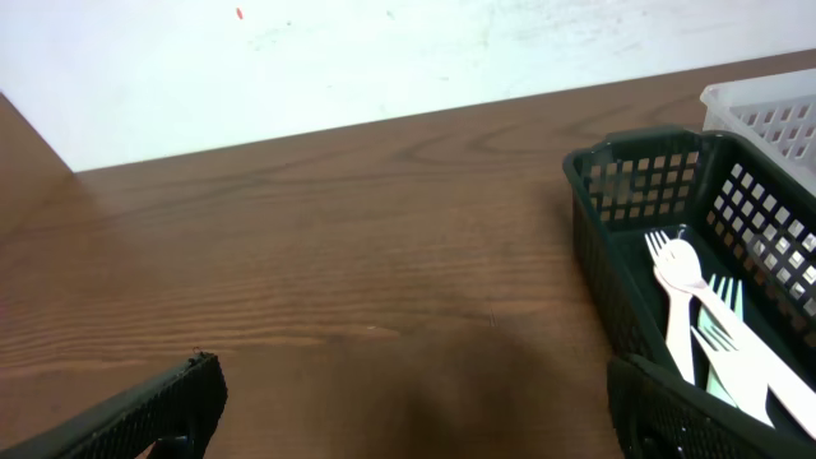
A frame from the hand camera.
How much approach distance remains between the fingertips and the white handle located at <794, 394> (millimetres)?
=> 103mm
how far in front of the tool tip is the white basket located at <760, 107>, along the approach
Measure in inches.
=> 11.3in
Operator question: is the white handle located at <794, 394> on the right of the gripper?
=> Yes
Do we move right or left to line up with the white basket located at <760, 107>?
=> Right
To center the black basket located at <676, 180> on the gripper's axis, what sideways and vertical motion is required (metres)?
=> 0.209m right and 0.035m down
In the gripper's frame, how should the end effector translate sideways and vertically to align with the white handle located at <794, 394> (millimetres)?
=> 224mm right and 119mm down
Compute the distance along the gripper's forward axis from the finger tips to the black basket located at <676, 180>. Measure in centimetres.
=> 23.8cm
